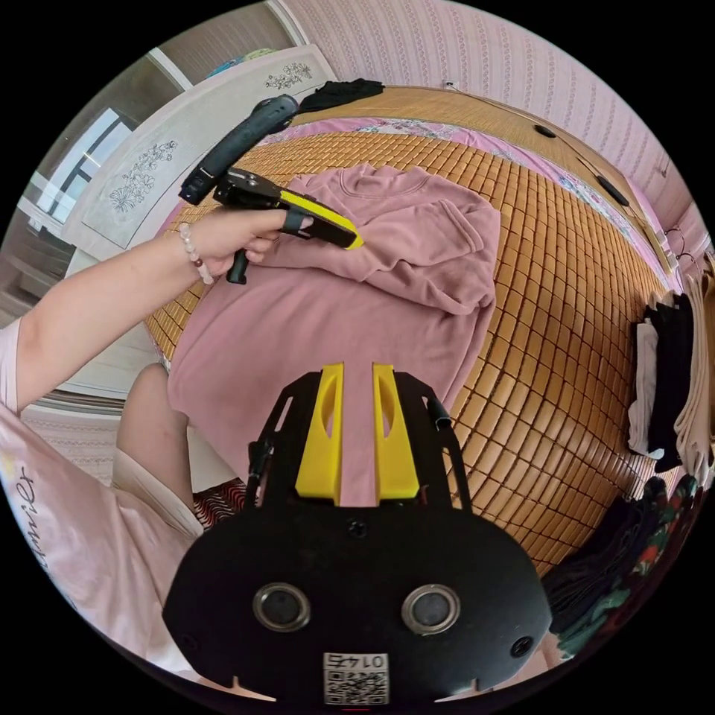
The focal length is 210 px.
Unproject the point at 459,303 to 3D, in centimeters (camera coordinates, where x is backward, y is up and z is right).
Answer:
(-21.4, 6.8, 11.5)

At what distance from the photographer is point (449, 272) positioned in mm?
227

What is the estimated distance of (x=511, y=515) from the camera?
16.7 cm

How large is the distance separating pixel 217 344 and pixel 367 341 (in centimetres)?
23.7

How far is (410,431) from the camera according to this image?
3.03 inches

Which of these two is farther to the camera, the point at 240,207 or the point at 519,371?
the point at 519,371

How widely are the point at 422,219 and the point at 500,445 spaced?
1.016 feet

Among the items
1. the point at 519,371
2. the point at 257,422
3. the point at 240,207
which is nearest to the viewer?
the point at 240,207

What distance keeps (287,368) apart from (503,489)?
29.9 centimetres

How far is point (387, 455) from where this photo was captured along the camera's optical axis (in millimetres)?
69

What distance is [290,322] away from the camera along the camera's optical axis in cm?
26.0

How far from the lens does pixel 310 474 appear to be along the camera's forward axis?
62 mm

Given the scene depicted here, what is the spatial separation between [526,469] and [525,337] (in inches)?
6.17

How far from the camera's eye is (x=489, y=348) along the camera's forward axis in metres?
0.213

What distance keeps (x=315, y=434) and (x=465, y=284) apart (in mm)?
229

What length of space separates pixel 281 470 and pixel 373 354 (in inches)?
7.07

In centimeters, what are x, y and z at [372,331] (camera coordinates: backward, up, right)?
(-23.6, 3.6, 1.6)

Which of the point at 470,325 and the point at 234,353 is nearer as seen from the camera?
the point at 470,325

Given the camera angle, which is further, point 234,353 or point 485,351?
point 234,353

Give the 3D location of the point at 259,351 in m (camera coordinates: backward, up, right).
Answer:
(-0.264, 0.015, -0.134)

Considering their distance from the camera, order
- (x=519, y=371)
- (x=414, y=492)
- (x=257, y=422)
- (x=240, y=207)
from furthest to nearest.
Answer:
1. (x=257, y=422)
2. (x=519, y=371)
3. (x=240, y=207)
4. (x=414, y=492)

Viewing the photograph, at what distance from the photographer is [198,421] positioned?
0.276m

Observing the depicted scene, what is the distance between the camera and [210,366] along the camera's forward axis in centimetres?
28.3
